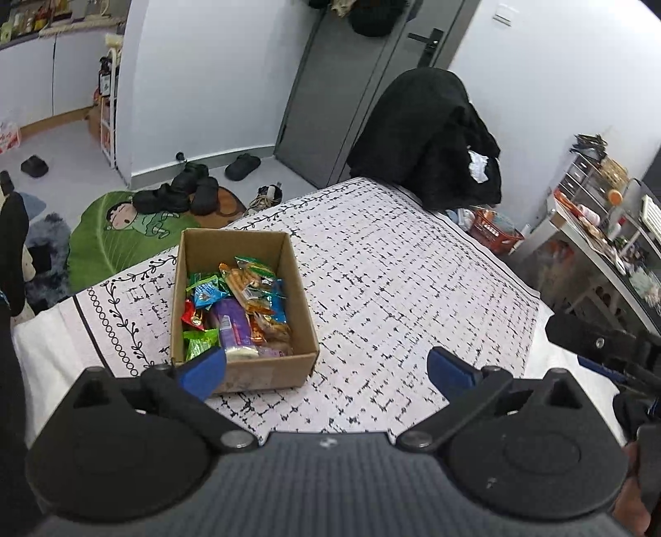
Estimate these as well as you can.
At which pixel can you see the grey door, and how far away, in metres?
(330, 82), 1.341 m
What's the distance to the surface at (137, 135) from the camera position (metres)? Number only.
1.033
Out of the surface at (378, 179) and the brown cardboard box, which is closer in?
brown cardboard box
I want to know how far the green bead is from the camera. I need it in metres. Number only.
No green bead in view.
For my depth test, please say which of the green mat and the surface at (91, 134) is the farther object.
surface at (91, 134)
